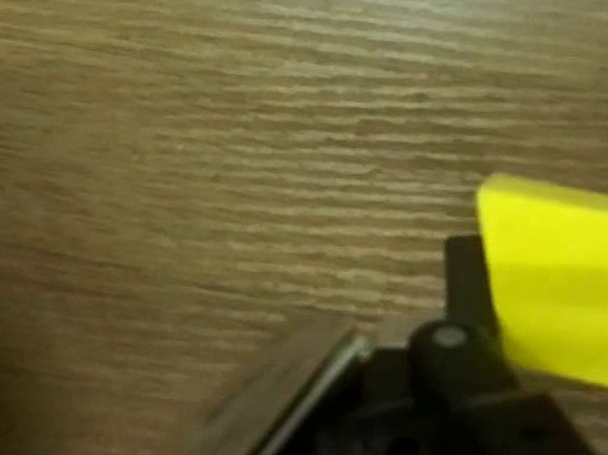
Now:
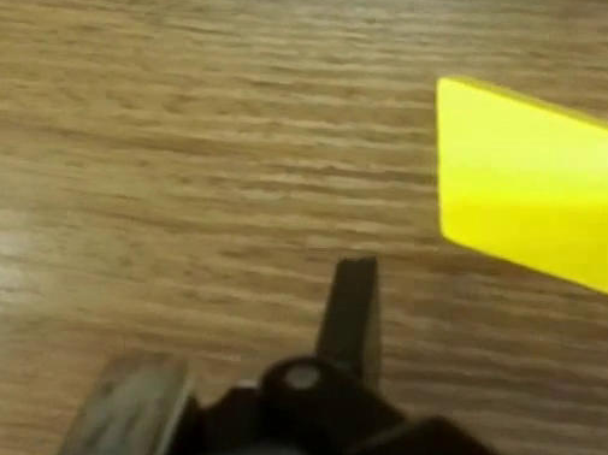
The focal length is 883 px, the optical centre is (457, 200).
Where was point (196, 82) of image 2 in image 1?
out of view
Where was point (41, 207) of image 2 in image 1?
out of view
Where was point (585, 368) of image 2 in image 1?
out of view
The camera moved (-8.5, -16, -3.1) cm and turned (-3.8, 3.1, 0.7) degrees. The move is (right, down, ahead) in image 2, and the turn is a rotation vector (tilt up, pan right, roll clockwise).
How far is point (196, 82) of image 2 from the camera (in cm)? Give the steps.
In image 1: out of view, so can't triangulate
Estimated depth ≈ 20.6 cm
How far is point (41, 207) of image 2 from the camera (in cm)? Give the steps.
In image 1: out of view, so can't triangulate
Estimated depth ≈ 21.4 cm
